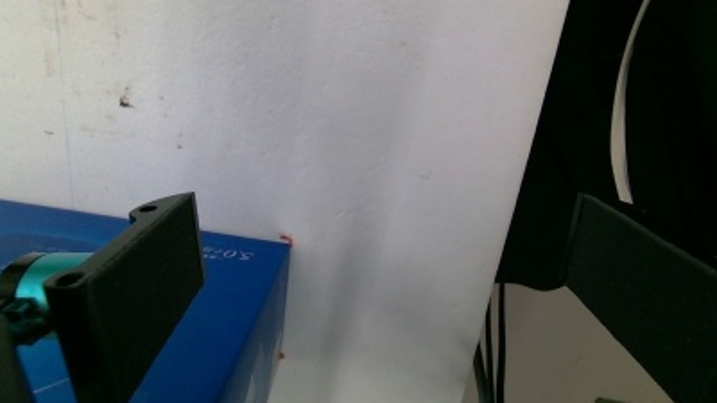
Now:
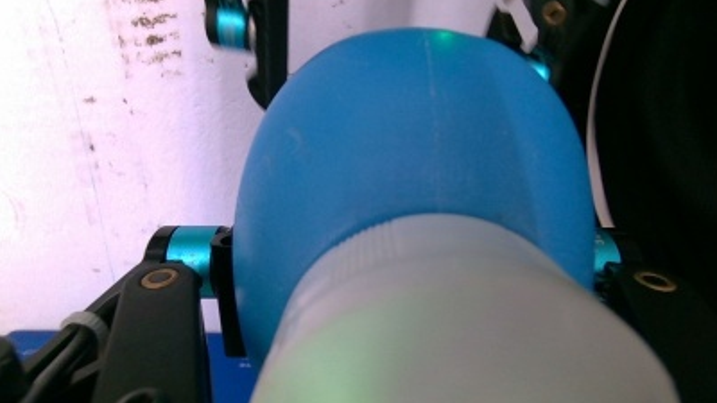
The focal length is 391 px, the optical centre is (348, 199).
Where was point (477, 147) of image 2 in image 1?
out of view
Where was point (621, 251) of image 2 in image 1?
on the gripper
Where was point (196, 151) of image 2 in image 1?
[180, 2]
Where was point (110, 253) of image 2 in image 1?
[67, 114]
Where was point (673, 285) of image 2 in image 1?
on the gripper
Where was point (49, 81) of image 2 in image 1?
out of view
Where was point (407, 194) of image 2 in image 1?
out of view
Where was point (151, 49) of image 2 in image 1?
out of view
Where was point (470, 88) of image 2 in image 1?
out of view
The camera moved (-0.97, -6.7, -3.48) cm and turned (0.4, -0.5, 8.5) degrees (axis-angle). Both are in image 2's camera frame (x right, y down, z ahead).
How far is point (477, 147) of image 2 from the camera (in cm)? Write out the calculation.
Match in image 1: out of view, so can't triangulate
Estimated depth ≈ 7.8 cm
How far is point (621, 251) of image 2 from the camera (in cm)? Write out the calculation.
Match in image 1: it moves with the camera, so can't triangulate
Estimated depth ≈ 9.2 cm
